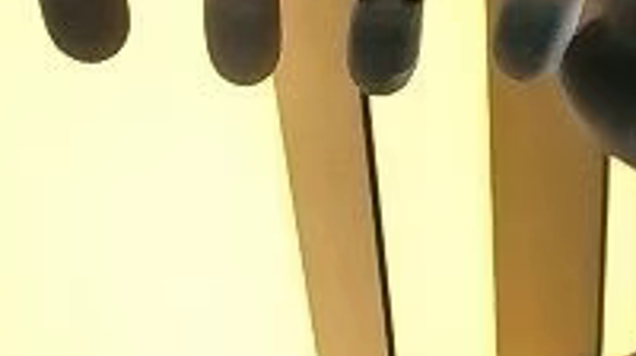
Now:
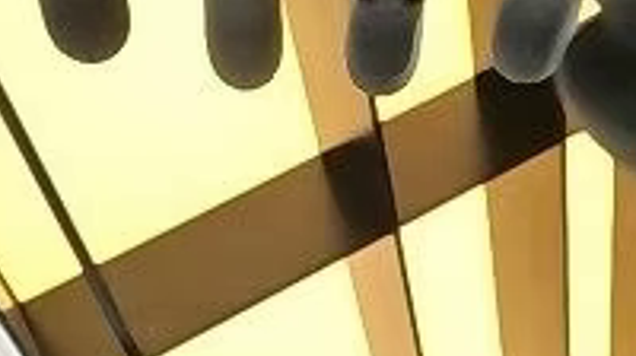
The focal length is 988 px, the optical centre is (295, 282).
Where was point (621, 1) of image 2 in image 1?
on the gripper
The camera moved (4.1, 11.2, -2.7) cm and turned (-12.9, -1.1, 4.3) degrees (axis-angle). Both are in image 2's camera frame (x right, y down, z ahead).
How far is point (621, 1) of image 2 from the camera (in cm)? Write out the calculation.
Same point in image 1: it moves with the camera, so can't triangulate
Depth ≈ 6.9 cm
